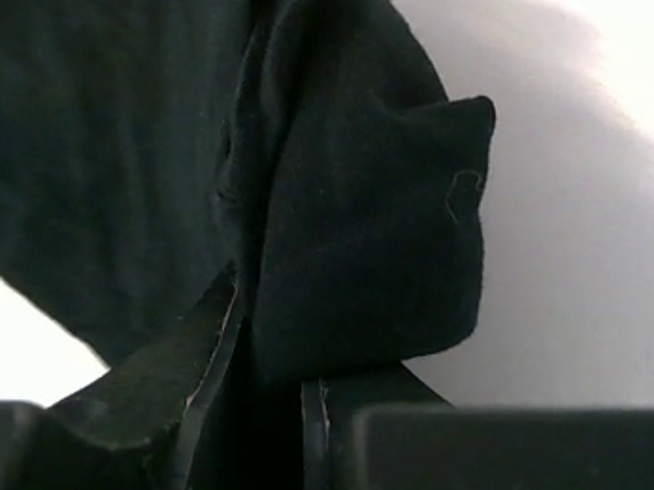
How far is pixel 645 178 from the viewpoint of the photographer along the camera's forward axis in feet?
0.670

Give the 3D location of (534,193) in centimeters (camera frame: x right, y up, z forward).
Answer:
(6.2, 1.6, 22.0)

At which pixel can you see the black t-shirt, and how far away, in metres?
(31, 48), 0.310 metres

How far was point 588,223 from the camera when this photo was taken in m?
0.214

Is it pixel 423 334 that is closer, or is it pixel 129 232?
pixel 423 334

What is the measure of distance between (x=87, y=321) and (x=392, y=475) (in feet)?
0.977

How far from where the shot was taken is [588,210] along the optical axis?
21.3 cm

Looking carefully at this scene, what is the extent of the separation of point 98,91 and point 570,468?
0.292 meters

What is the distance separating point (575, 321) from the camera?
22.0cm

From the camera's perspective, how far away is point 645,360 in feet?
0.692

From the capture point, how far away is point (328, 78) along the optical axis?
4.52 inches

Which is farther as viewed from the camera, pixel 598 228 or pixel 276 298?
pixel 598 228

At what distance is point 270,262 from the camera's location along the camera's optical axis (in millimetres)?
110

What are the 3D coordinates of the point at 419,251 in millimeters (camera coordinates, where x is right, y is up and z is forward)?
(13, -1, 106)

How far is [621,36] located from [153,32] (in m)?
0.170

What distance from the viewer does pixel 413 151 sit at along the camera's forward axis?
0.355ft
